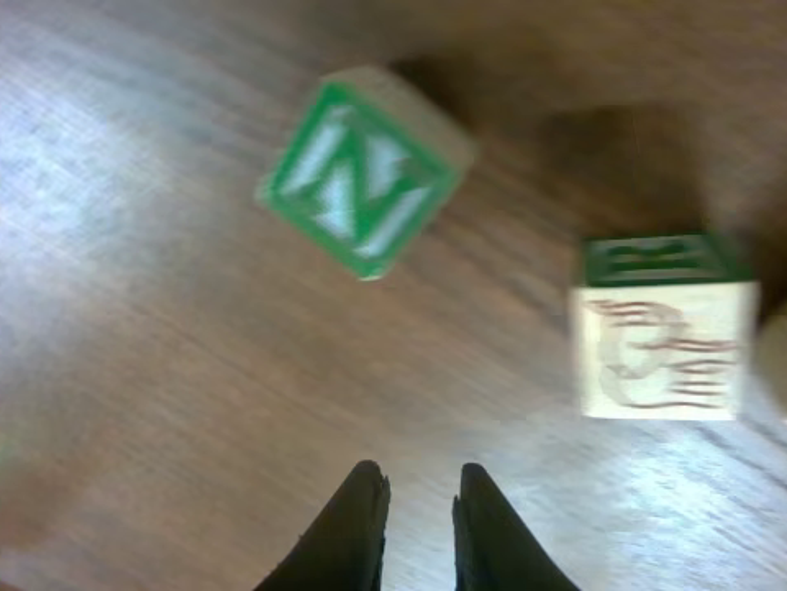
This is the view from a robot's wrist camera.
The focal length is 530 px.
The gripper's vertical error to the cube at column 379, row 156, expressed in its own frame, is 5.3 centimetres up.
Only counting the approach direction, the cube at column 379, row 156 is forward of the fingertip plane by 3.1 centimetres.
